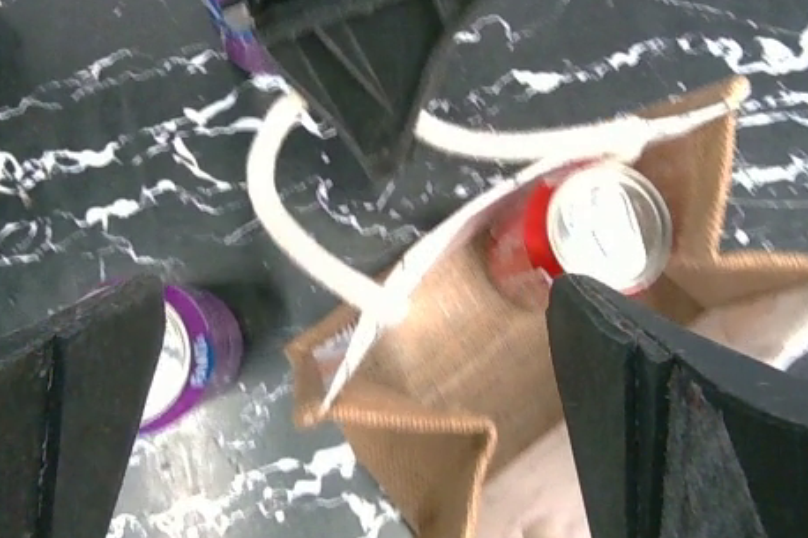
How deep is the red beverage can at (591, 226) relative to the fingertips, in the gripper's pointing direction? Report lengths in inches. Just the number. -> 3.8
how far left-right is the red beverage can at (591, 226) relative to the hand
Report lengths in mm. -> right 93
